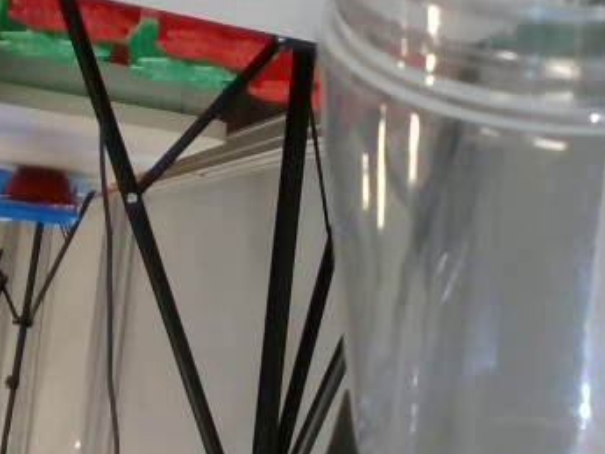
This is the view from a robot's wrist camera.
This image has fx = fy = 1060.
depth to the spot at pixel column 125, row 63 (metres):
1.25
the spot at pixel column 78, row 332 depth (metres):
2.87
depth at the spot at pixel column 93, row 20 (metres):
1.02
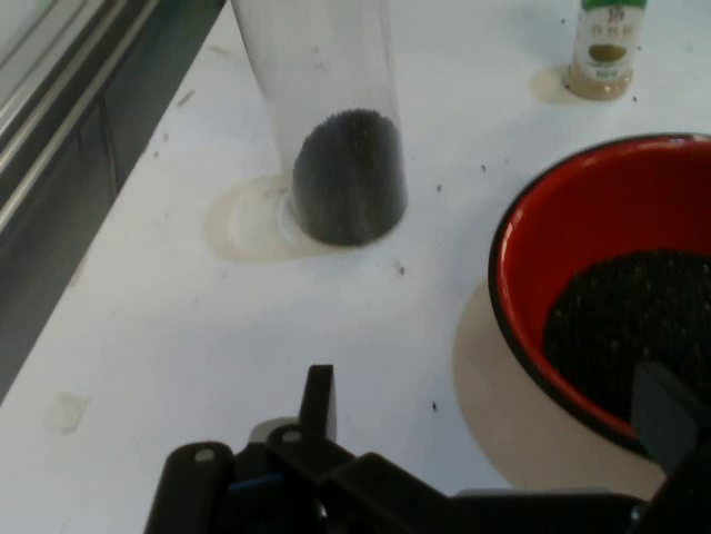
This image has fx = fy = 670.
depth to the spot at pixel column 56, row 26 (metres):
0.56
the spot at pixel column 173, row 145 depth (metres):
0.43
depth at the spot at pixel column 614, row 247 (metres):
0.33
